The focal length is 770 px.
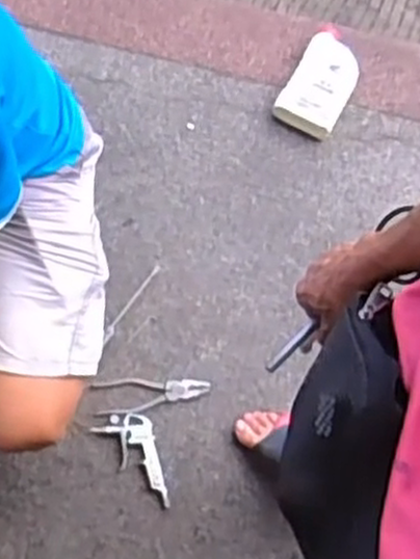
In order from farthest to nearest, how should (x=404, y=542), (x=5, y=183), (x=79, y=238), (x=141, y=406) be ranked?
(x=141, y=406) → (x=79, y=238) → (x=5, y=183) → (x=404, y=542)

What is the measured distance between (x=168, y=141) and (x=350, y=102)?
0.38m

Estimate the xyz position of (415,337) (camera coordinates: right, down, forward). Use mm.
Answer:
(134, 35, 531)

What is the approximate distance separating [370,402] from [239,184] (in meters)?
0.99

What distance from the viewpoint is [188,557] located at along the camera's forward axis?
1.28 m

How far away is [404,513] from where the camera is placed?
19.15 inches

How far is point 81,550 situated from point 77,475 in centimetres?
10.8

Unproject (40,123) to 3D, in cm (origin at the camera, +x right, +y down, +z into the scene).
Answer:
(-22.8, -20.8, 99.7)

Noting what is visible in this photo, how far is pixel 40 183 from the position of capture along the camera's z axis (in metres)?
1.05

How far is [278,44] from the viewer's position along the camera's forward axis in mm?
1587

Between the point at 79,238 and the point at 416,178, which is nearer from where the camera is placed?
the point at 79,238

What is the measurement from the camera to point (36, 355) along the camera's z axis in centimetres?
103.4

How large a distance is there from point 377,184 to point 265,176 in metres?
0.21

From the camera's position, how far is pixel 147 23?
1.55m

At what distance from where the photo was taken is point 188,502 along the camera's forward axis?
1.30 meters

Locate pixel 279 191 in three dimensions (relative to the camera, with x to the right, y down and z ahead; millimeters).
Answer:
(130, -168, 1460)

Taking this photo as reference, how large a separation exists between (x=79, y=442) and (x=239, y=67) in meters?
0.80

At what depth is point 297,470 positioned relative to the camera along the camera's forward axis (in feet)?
1.77

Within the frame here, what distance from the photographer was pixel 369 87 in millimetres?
1551

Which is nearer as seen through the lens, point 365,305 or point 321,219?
point 365,305

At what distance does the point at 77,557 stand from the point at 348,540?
2.846 feet

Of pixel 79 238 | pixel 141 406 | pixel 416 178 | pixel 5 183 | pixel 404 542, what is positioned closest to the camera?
pixel 404 542

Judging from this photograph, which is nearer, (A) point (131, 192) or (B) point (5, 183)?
(B) point (5, 183)
